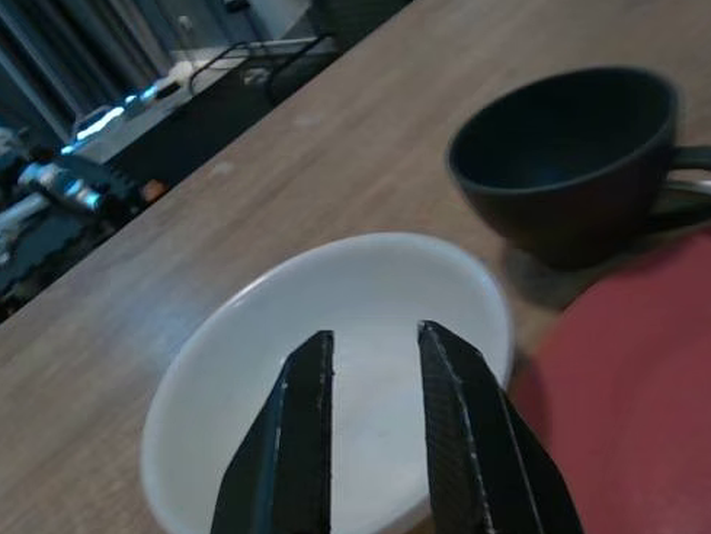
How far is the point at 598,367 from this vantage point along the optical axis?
0.229 meters

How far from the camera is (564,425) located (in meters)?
0.218

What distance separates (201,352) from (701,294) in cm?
21.5

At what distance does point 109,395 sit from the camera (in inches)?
14.51

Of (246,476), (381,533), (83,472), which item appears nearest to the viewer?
(246,476)

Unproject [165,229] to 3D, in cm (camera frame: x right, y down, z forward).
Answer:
(-17.4, -3.5, 53.9)

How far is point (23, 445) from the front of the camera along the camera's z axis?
1.200 feet

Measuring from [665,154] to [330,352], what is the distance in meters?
0.202

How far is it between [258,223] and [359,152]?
4.00 inches

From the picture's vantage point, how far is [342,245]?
0.290 m

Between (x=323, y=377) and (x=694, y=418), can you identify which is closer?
(x=323, y=377)

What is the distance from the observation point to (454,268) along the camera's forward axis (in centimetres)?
25.5

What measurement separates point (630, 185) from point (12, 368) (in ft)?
1.462

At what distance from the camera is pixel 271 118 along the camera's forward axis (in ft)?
2.099

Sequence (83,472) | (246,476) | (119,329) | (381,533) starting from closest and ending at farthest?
(246,476), (381,533), (83,472), (119,329)

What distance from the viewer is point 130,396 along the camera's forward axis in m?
0.357

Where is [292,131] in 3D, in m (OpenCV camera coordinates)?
(-0.061, -0.133, 0.581)

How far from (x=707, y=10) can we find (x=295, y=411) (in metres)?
0.456

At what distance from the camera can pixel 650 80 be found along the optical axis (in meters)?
0.265

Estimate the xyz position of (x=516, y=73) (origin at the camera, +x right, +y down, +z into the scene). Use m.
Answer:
(0.127, -0.152, 0.471)

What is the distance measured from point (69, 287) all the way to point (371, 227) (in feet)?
1.006

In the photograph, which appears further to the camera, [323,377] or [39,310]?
[39,310]

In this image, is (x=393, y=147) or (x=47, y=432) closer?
(x=47, y=432)
